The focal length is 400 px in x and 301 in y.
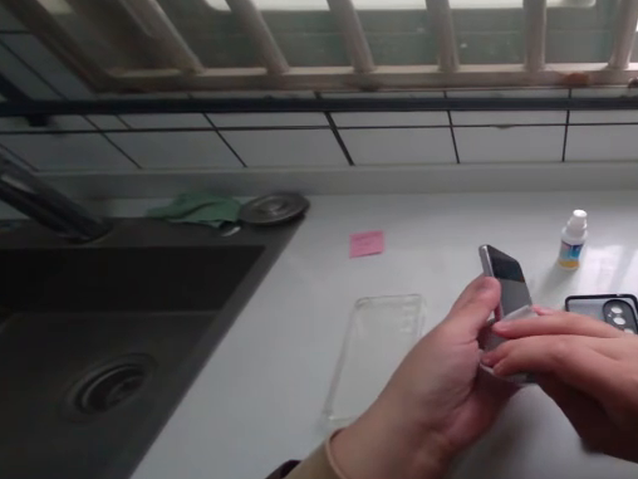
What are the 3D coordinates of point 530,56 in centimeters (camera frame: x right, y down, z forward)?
(21.2, -27.5, 38.7)

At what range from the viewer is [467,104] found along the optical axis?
1.499 feet

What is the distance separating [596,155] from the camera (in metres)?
0.449

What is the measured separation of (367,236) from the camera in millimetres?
552

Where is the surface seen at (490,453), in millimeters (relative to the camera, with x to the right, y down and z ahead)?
(126, 226, 315)

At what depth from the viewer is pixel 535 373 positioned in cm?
21.6

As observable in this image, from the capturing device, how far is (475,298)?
285 millimetres

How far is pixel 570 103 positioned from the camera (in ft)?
1.307

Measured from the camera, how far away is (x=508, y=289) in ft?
1.163

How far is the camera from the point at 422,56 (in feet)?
1.468

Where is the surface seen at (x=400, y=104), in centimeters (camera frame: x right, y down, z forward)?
(8.5, -21.9, 49.3)

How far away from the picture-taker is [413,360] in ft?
0.919
